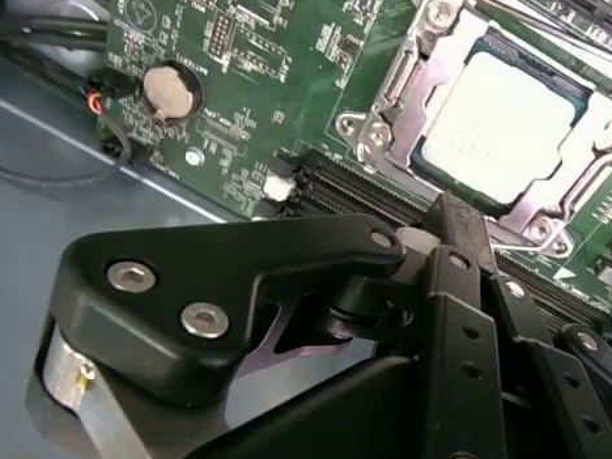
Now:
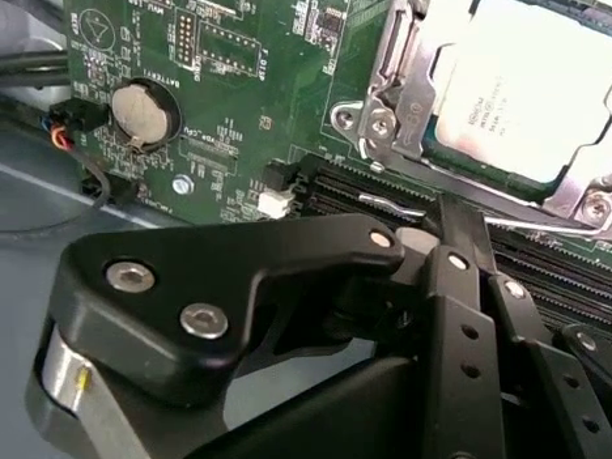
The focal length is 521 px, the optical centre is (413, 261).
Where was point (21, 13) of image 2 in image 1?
out of view
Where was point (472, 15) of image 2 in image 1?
[466, 64]
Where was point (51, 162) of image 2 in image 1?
[68, 115]
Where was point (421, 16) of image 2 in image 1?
[425, 57]
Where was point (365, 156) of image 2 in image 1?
[361, 159]
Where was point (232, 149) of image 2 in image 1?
[244, 134]
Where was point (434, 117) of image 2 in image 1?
[423, 137]
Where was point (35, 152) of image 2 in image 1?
[51, 102]
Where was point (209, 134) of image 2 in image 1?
[227, 118]
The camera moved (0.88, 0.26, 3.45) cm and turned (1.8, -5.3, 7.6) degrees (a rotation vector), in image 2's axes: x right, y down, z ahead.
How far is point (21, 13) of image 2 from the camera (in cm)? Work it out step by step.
Same point in image 1: out of view, so can't triangulate
Depth ≈ 18.3 cm
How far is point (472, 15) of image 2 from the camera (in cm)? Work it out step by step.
Same point in image 1: (466, 64)
Lens distortion: small
Without the rotation = (466, 64) rotated by (-1.8, 5.3, -7.6) degrees = (489, 72)
Shift in y = 72 − 15 = 57 px
Pixels from centre = 72 − 261 = -189 px
Depth = (focal length × move down − pixels from centre × move ahead) ÷ shift = (521 × 0.26 − (-189) × 3.45) ÷ 57 = (135.46 − (-652.05)) ÷ 57 = 787.51 ÷ 57 = 13.8 cm
